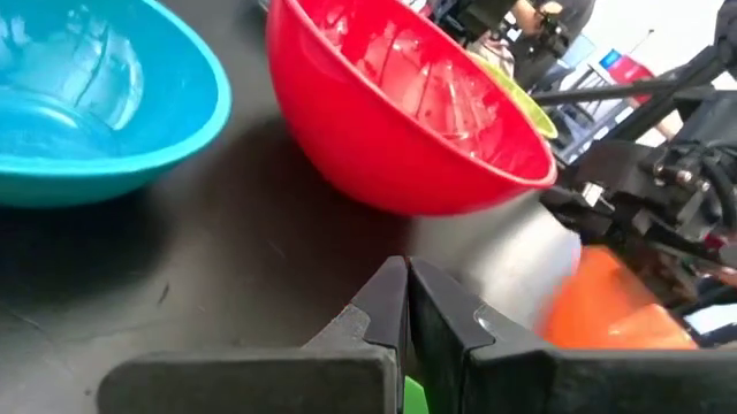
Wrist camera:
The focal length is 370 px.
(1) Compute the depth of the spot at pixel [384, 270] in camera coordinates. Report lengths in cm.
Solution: 9.3cm
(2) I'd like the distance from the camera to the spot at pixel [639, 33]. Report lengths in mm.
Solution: 2217mm
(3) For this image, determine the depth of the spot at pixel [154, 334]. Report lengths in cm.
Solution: 15.5cm
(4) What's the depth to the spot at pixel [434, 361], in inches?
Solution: 3.0in
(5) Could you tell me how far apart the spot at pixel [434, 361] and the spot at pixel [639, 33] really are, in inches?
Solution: 113.7in
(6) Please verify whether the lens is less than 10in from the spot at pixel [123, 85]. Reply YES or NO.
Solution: YES
